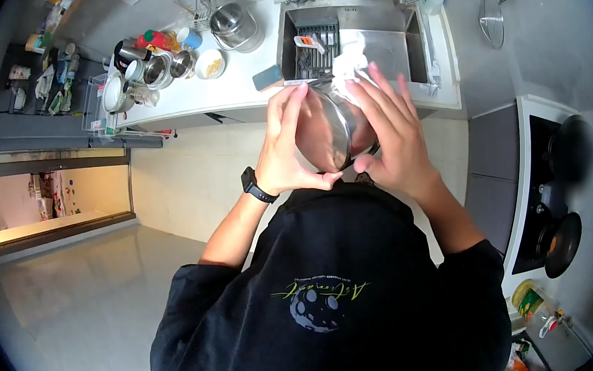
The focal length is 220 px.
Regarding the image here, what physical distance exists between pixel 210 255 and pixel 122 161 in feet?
7.712

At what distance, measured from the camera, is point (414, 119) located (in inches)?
9.88

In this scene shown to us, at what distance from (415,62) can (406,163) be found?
2.832 ft

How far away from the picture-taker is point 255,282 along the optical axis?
11.03 inches

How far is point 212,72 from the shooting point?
789mm

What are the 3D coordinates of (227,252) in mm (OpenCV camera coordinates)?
(-120, 118, 367)

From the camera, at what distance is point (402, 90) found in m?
0.253

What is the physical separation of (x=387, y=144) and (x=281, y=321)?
23.2 centimetres

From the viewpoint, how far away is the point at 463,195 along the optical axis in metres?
1.265

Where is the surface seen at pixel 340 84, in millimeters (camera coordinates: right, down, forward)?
(50, -115, 236)

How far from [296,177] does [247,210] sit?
0.107 meters

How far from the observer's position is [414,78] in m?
0.816

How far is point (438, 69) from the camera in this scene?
0.617 meters

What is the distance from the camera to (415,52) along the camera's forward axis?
31.01 inches

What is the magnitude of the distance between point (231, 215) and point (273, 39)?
736mm

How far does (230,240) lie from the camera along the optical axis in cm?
36.4

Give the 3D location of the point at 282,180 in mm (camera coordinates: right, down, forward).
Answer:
(-20, -8, 323)
